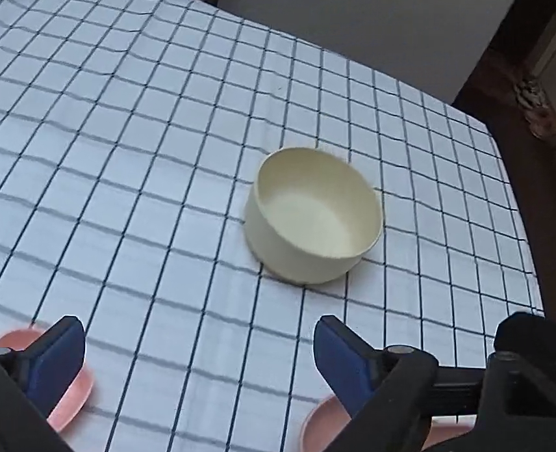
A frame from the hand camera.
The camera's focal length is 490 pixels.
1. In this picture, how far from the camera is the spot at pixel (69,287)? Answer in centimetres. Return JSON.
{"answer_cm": 33.2}
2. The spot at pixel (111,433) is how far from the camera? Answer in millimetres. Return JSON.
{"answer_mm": 282}
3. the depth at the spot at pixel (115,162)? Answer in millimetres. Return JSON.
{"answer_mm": 414}
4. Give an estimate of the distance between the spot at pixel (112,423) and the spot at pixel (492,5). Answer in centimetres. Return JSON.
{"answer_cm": 134.7}
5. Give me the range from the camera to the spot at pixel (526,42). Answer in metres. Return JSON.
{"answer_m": 2.762}
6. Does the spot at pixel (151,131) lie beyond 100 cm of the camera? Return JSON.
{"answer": false}
